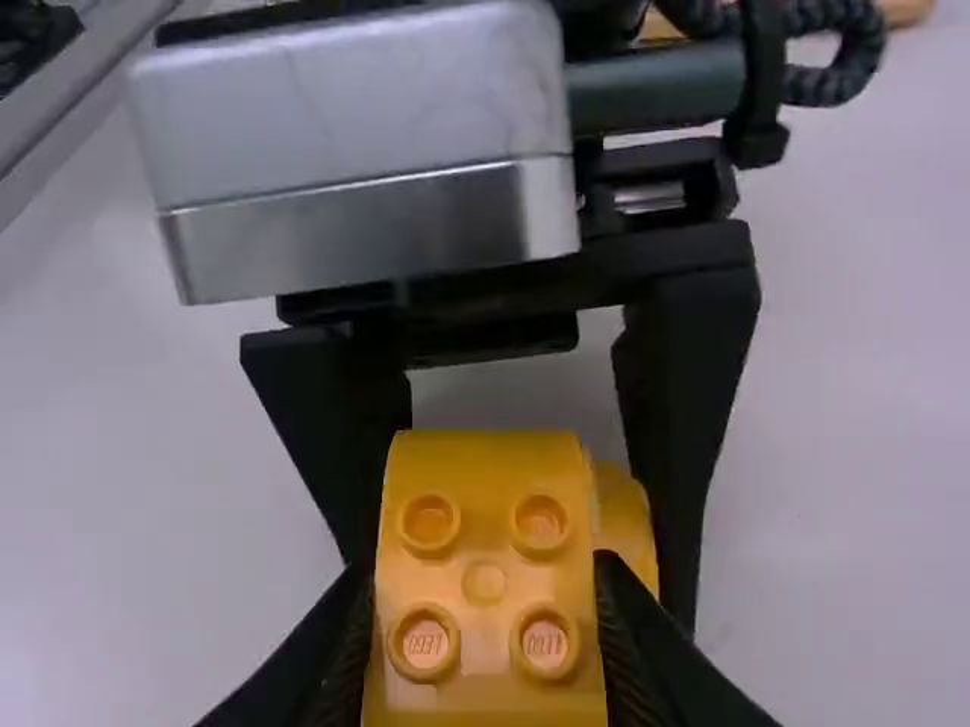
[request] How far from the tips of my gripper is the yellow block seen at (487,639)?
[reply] About 1.2cm.
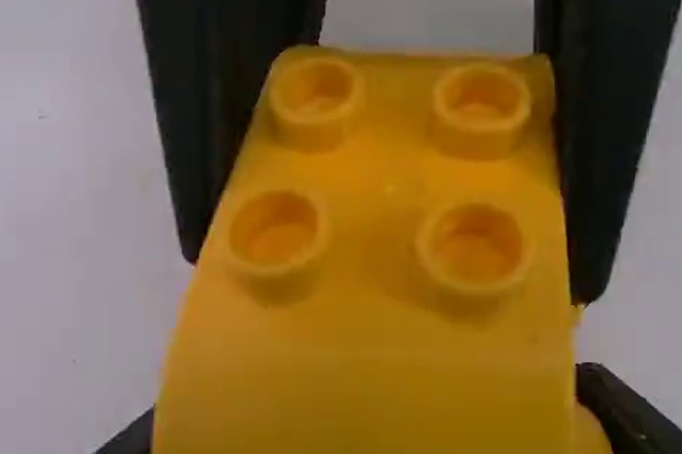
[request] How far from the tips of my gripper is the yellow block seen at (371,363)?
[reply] About 5.2cm.
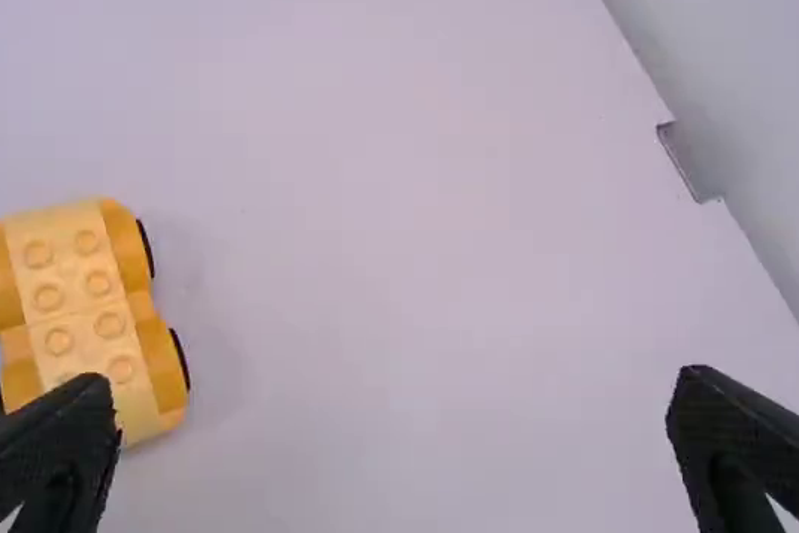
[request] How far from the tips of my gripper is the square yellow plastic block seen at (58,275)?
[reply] About 16.1cm.
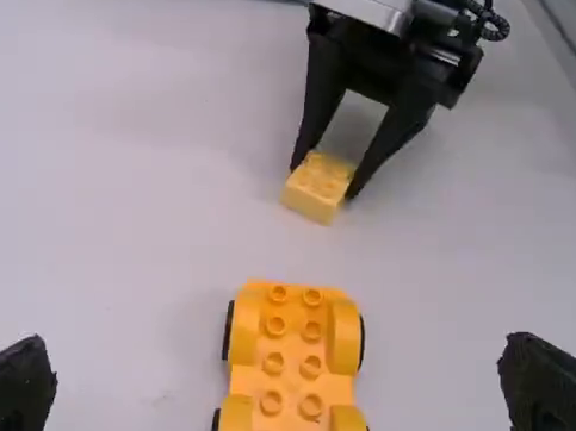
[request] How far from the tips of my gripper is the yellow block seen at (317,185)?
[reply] About 18.0cm.
